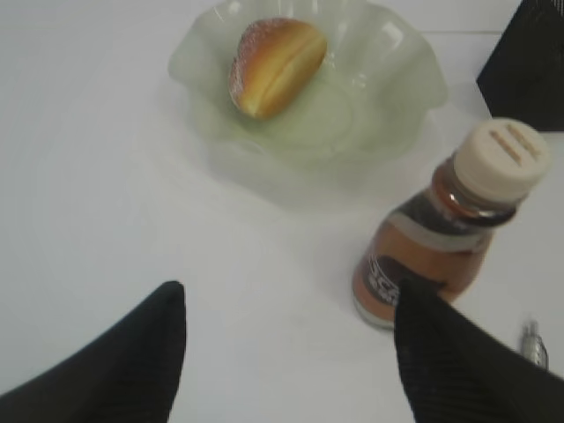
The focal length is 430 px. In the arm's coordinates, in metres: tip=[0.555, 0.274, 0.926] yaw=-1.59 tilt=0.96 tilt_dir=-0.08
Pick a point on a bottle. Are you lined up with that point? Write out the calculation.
Bottle: at (432, 241)
Spot straight below the gripper: (261, 408)
Offset right in the image ≈ 0.072 m
Offset up in the image ≈ 0.056 m
Image right, in the arm's axes = (cos(yaw), sin(yaw)) = (cos(-1.59), sin(-1.59)) = (-0.019, -1.000)
Image up, in the arm's axes = (-sin(yaw), cos(yaw)) = (1.000, -0.019)
Move = offset right * image right + offset up * image up = 0.072 * (-0.019, -1.000) + 0.056 * (1.000, -0.019) = (0.055, -0.073) m
Target = tip + move = (0.555, 0.274) + (0.055, -0.073) = (0.610, 0.201) m
Distance to move = sqrt(0.055^2 + (-0.073)^2) = 0.091 m
Lined up (within 0.02 m)? 0.091 >= 0.02, so no
